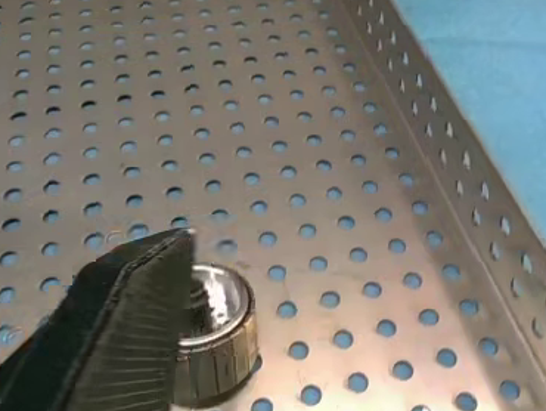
### Camera distance of the spot at column 80, row 22, in centimetres?
30.0 cm

### Pick the nearer of the spot at column 158, row 314 and the spot at column 406, row 207.
the spot at column 158, row 314

### In this picture, how far from the camera is the spot at column 16, row 382, in centimetres?
6.3 cm

### Compared with the spot at column 250, row 170, is the spot at column 87, row 6 farther from the camera? Reply YES or NO.
YES

### Estimate depth: the spot at column 53, row 272. (in centimetres)
20.6 cm

### what's the real distance the spot at column 406, row 207 to the spot at column 80, row 22
(in centimetres)
19.2 cm

### Distance between the spot at column 158, row 314 and the spot at column 16, row 382 please
(in centimetres)
2.4 cm

